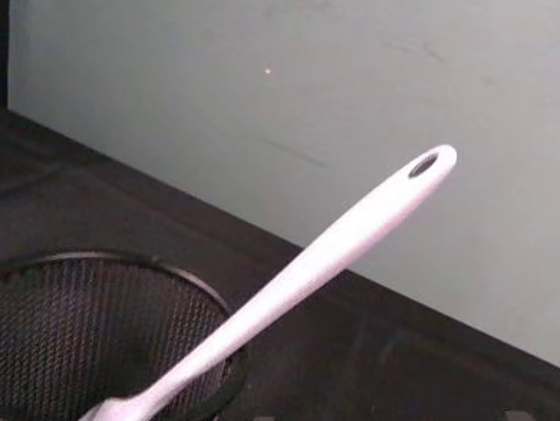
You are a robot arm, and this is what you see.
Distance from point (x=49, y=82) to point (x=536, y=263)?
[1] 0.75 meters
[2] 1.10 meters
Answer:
1
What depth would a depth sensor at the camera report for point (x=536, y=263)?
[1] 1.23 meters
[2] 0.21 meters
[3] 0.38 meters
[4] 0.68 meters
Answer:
4
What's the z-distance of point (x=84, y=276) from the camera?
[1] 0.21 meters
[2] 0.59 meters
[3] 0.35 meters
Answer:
1
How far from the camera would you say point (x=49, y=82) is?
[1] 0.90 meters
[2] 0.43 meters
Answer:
1
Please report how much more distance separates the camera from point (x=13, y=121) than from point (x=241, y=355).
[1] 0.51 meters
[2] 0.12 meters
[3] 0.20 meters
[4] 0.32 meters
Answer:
4
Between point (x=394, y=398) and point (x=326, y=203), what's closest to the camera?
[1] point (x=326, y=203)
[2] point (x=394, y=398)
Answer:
2
